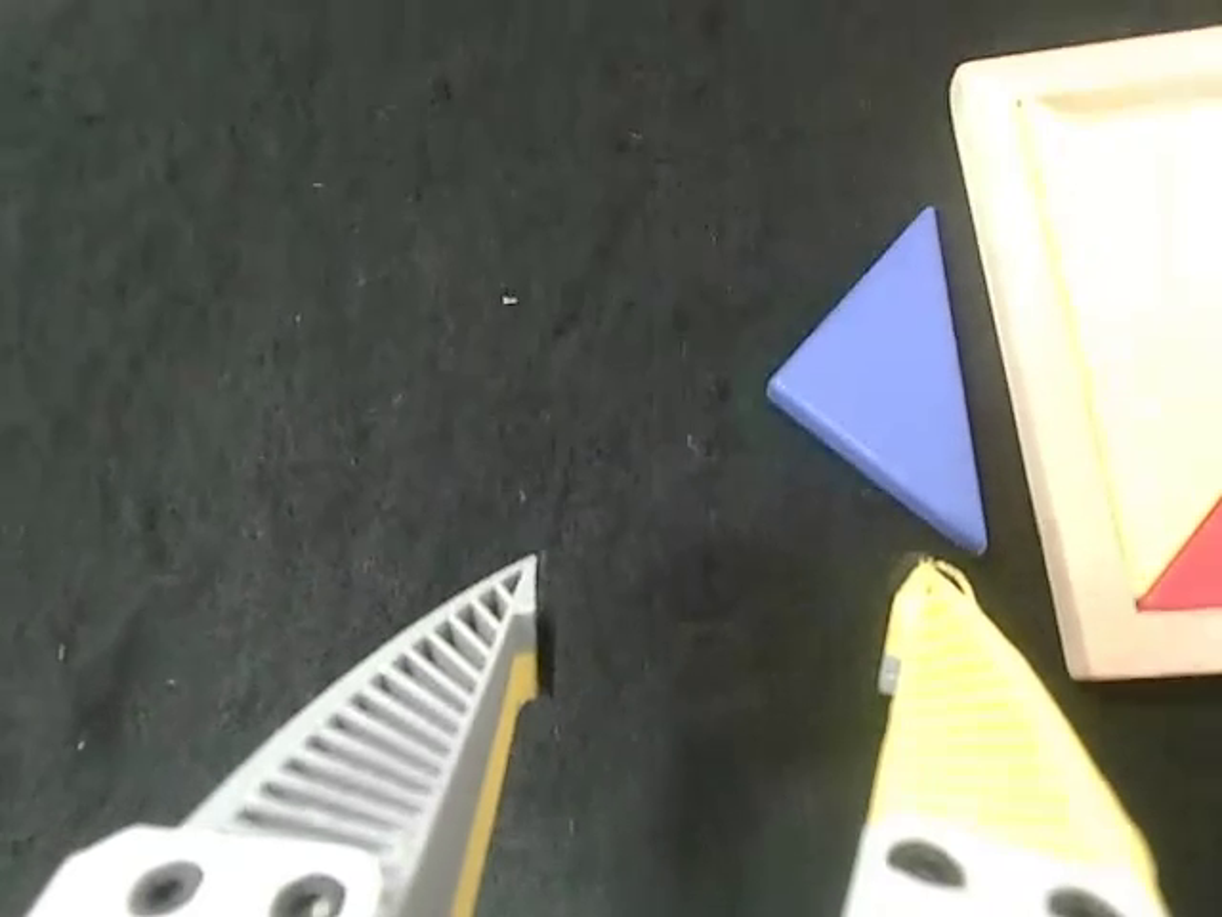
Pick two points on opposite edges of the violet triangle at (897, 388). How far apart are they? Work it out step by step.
True size: about 3.2 cm
Edge pixels: (780, 408), (962, 378)
Apparent size = sqrt((962 - 780)^2 + (408 - 378)^2) = 184 px
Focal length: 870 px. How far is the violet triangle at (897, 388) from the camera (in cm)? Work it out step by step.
Distance from the camera = focal length * true size / apparent size = 870 * 3.2 / 184 = 15.1 cm
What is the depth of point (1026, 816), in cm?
8.2
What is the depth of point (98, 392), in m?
0.187
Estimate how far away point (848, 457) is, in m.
0.158
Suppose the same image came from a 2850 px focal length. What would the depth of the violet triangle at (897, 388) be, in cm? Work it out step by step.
Distance from the camera = focal length * true size / apparent size = 2850 * 3.2 / 184 = 49.6 cm
